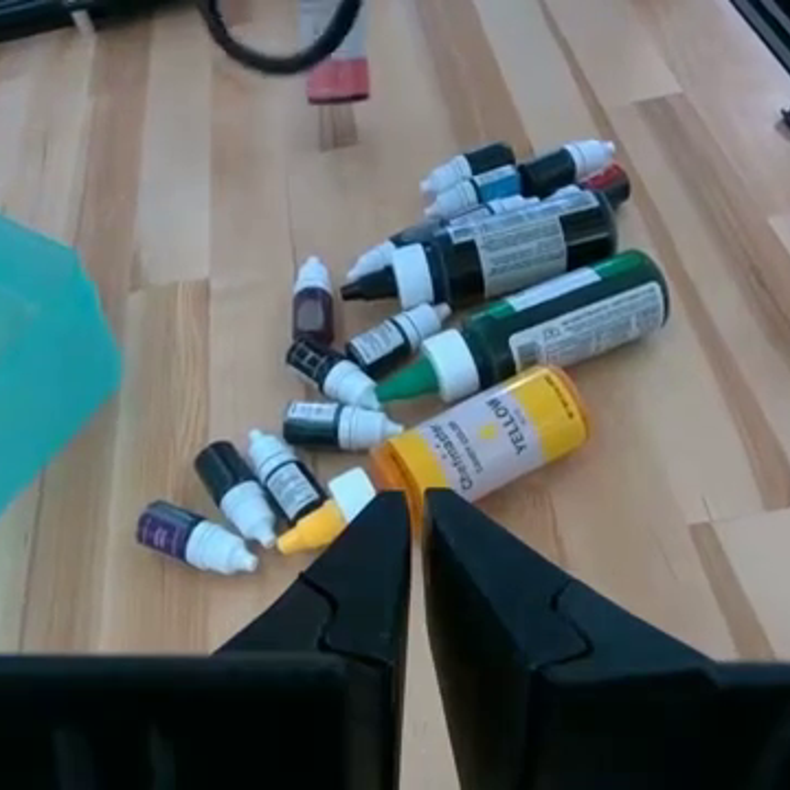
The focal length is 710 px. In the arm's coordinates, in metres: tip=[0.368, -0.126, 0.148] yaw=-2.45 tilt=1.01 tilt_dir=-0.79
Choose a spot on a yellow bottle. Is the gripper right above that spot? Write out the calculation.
Yellow bottle: pixel (512, 429)
Going straight down, the gripper lands at: (451, 744)
Offset right in the image ≈ 0.030 m
Offset up in the image ≈ 0.094 m
Image right, in the arm's axes = (cos(yaw), sin(yaw)) = (cos(-2.45), sin(-2.45)) = (-0.770, -0.638)
Image up, in the arm's axes = (-sin(yaw), cos(yaw)) = (0.638, -0.770)
Move = offset right × image right + offset up × image up = 0.030 × (-0.770, -0.638) + 0.094 × (0.638, -0.770) = (0.037, -0.092) m
New position = tip + move = (0.368, -0.126) + (0.037, -0.092) = (0.405, -0.218) m
Distance to move = √(0.037² + (-0.092)²) = 0.099 m
Lined up (within 0.02 m)? 0.099 ≥ 0.02, so no
